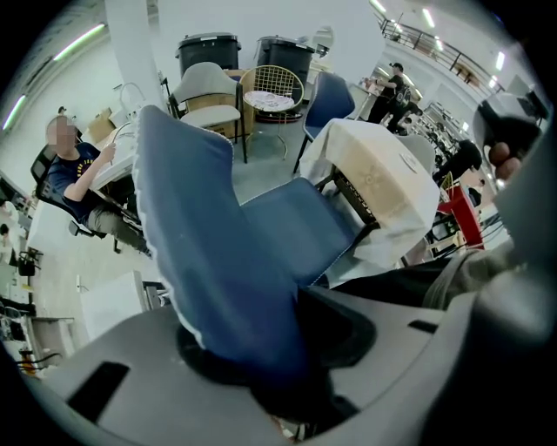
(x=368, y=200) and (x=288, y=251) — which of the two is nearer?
(x=288, y=251)

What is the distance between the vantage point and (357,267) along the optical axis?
0.881 m

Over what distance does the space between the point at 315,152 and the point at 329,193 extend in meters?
0.607

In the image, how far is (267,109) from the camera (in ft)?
2.535

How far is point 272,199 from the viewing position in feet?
1.659

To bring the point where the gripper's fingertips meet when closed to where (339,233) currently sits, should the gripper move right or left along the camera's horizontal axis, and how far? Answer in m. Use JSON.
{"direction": "right", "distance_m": 0.251}

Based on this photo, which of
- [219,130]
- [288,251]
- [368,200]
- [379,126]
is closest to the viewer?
[288,251]

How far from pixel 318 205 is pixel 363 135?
0.380 m

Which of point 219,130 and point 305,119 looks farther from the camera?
point 219,130

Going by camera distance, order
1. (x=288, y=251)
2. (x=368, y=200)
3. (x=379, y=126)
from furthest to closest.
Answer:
(x=379, y=126) → (x=368, y=200) → (x=288, y=251)

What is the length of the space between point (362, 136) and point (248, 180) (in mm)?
843

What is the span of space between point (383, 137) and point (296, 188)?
574 millimetres

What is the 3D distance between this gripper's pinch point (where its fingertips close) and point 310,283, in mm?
309

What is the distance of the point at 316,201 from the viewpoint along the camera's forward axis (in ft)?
1.775

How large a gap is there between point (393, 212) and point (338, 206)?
28.66 inches

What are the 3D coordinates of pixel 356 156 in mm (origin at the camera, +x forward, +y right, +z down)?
(458, 334, -275)

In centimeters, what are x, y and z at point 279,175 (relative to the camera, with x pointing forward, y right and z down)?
(110.8, 3.7, -41.3)

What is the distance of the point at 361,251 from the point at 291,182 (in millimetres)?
521

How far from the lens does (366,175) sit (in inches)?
17.85

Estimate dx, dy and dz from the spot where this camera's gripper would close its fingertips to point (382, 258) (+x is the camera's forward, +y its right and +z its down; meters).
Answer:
(0.374, 0.473, 0.107)

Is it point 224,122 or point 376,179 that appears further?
point 224,122

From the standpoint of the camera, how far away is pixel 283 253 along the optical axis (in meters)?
0.404

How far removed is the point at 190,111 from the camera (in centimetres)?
72.3

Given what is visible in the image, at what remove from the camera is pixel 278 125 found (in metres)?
1.473

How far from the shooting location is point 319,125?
78.2 cm

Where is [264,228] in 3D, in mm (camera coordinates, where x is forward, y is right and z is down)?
(443, -39, 20)

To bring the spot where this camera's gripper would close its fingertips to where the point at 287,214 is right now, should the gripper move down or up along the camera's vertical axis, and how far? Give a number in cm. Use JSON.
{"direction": "up", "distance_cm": 8.4}
